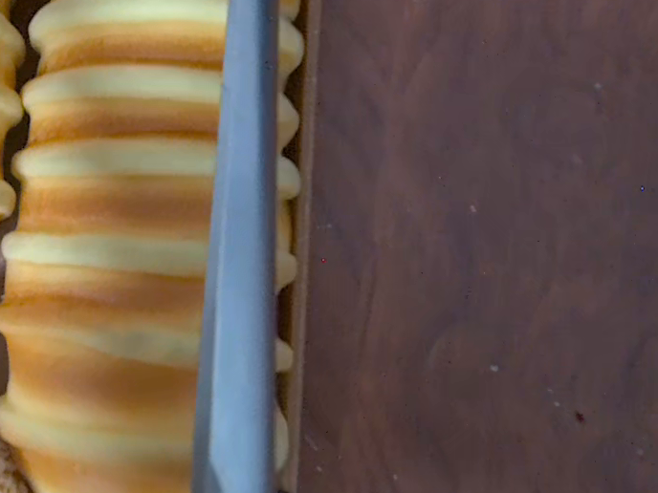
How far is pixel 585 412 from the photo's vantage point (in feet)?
0.55

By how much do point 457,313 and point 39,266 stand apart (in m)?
0.09

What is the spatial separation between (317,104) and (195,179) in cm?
5.1

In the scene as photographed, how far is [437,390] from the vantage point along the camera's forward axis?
0.545 ft

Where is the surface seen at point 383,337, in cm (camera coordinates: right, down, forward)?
(1.0, 1.9, 16.6)

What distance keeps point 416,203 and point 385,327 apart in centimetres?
2.8

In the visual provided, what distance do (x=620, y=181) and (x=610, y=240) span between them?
0.01 meters

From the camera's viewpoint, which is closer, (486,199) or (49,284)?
(49,284)

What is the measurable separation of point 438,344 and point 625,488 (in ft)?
0.13

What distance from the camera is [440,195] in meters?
0.17

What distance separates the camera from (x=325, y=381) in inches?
6.49

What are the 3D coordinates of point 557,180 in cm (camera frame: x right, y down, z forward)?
(4.6, -1.5, 17.0)

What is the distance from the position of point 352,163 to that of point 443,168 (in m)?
0.02

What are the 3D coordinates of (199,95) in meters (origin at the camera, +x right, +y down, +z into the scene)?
(-0.025, -0.028, 0.127)

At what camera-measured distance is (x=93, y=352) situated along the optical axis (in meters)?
0.12

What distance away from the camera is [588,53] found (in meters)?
0.17

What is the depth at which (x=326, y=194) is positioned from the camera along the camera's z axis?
168 millimetres

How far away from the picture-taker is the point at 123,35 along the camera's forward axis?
0.411 feet

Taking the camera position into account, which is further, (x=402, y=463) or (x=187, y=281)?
(x=402, y=463)

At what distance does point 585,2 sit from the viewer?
173 mm

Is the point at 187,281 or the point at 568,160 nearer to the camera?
the point at 187,281
